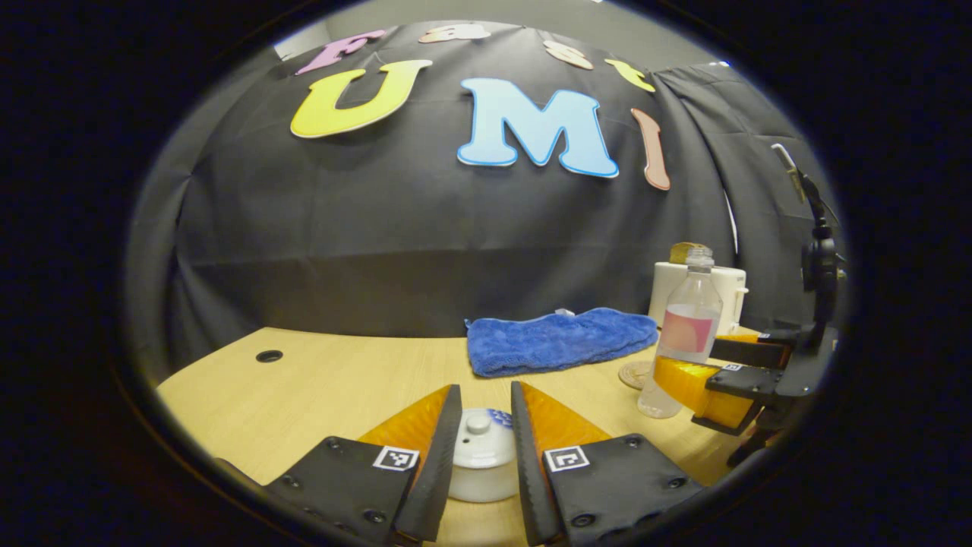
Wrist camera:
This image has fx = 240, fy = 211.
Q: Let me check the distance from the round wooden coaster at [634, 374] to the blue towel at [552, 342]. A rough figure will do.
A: roughly 16 centimeters
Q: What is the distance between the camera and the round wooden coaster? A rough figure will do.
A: roughly 28 centimeters
